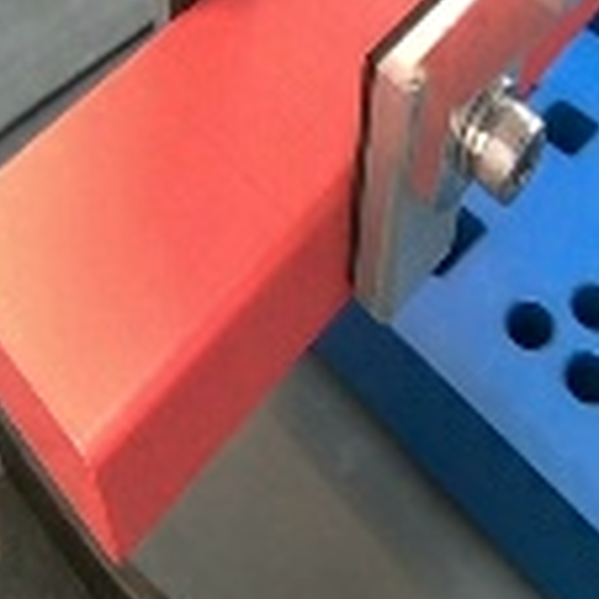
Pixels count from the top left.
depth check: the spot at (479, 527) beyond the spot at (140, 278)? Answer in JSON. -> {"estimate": true}
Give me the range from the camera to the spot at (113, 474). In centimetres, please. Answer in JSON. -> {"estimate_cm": 10.2}
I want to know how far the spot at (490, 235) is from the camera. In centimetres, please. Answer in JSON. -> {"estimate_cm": 33.9}
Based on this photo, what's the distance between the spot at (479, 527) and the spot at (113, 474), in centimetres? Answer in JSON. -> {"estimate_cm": 24.8}
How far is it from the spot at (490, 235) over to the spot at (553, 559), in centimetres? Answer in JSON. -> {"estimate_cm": 9.9}
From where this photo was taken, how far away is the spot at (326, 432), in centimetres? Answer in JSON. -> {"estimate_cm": 35.4}
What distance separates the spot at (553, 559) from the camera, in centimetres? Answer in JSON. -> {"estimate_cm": 29.6}
